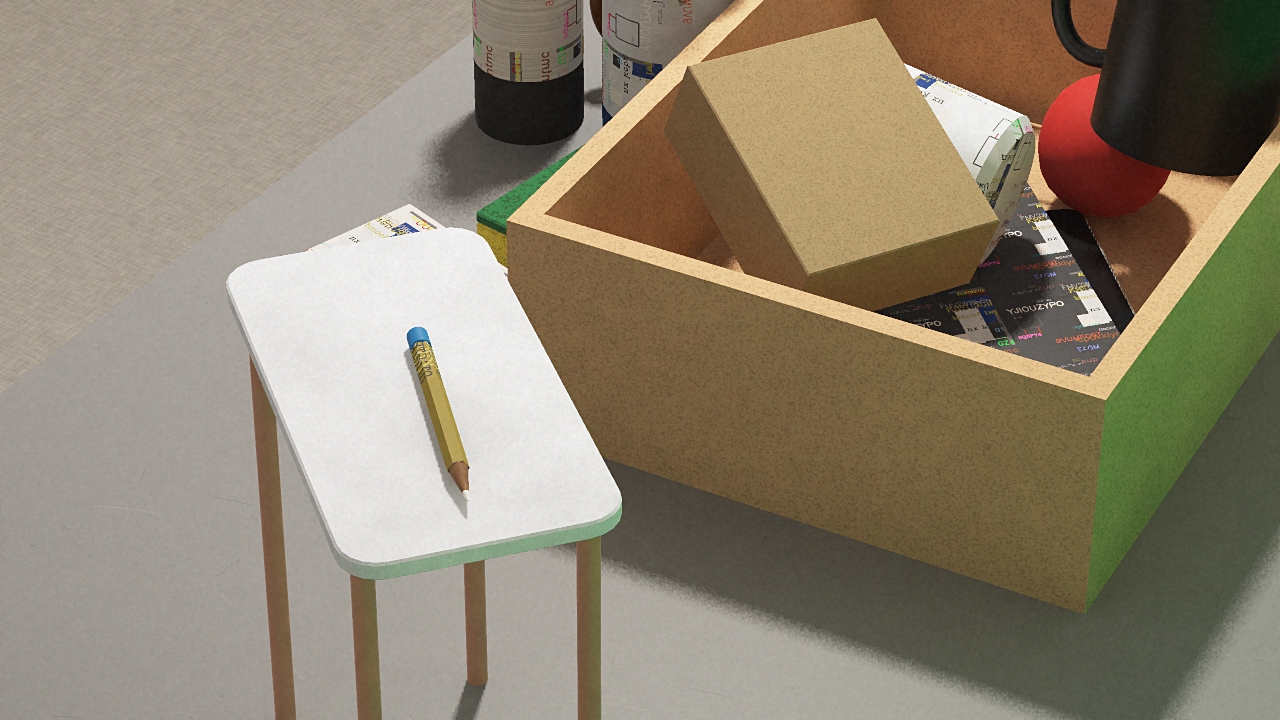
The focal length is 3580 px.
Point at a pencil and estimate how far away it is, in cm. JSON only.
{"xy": [439, 408], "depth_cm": 135.1}
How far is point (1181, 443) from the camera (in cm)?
169.4
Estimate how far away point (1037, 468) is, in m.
1.591
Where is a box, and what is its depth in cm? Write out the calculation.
Position in the image: (831, 169)
Opposite edges: (759, 48), (902, 301)
Apparent span = √((902 - 759)² + (301 - 48)²) = 291 px
Physical span ≈ 13.8 cm
Distance from the camera = focal length · physical span / apparent span = 3580 · 13.8 / 291 = 169.8 cm
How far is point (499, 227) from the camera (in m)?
1.835
